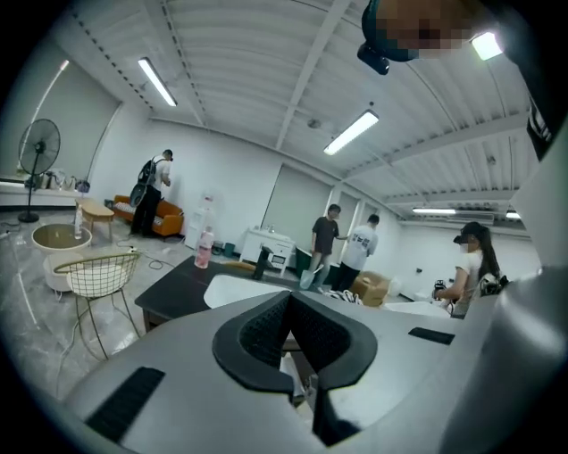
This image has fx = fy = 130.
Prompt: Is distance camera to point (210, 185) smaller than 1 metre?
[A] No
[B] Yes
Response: [A]

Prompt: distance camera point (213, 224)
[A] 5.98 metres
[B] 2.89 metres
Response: [B]

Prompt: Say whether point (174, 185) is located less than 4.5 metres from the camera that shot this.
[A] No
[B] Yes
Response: [B]

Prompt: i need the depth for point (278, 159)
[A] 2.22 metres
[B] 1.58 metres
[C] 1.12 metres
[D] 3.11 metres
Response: [D]

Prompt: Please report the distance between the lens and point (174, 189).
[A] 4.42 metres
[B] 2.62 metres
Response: [B]

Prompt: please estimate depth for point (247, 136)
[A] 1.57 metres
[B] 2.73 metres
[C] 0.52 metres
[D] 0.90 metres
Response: [B]

